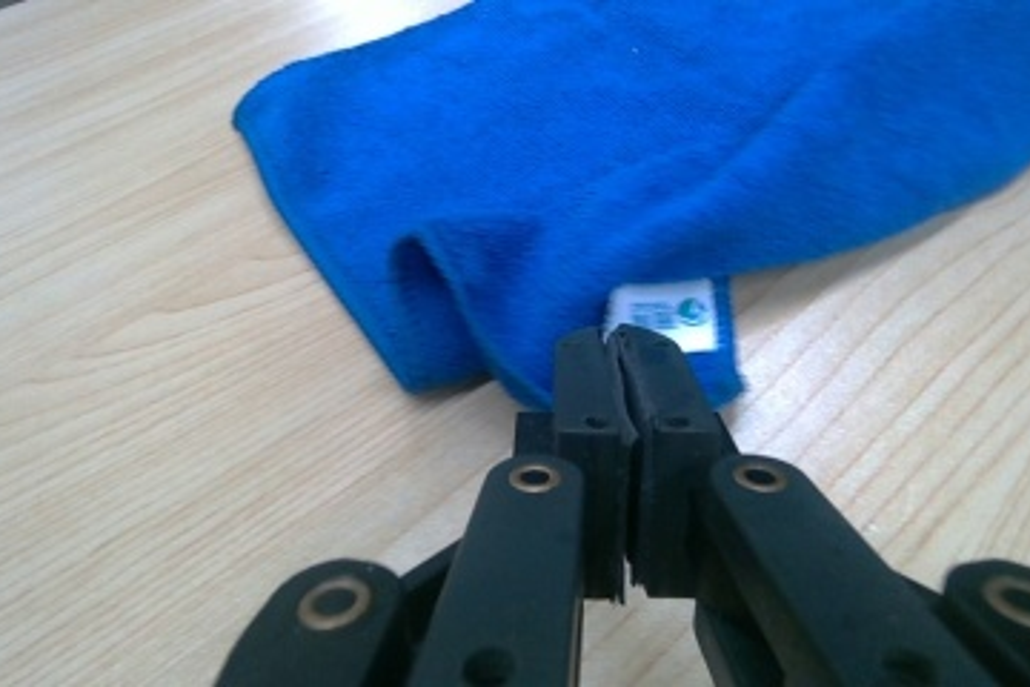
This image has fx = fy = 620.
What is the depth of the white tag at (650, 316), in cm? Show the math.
True span ≈ 2.8 cm
Edges: (607, 316), (716, 316)
Span in pixels = 716 - 607 = 109 px
Distance = focal length * true span / span in pixels = 620 * 2.8 / 109 = 15.9 cm
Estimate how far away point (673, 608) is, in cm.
12.6
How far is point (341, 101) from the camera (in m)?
0.22
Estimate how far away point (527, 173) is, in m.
0.20
